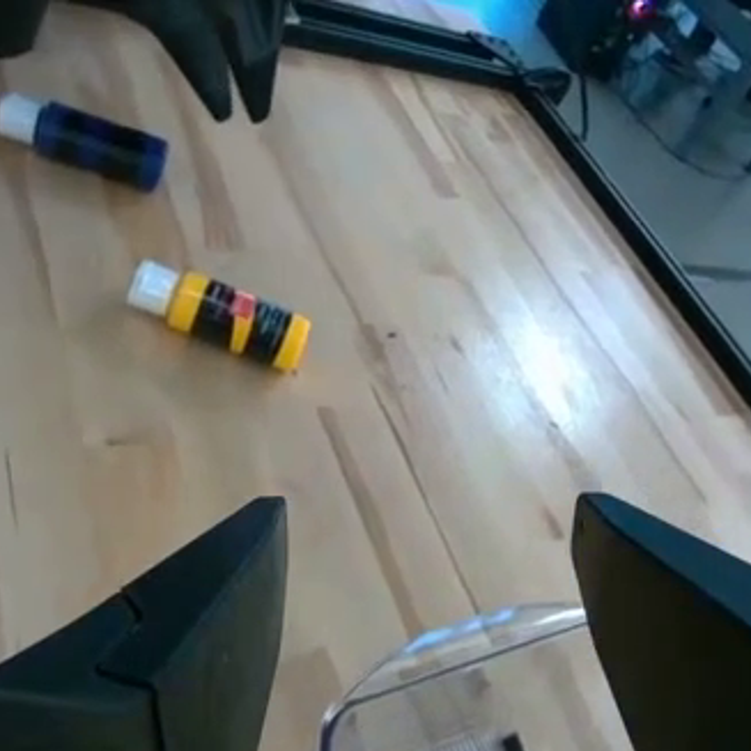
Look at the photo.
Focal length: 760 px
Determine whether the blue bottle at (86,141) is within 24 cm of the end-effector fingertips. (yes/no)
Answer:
No
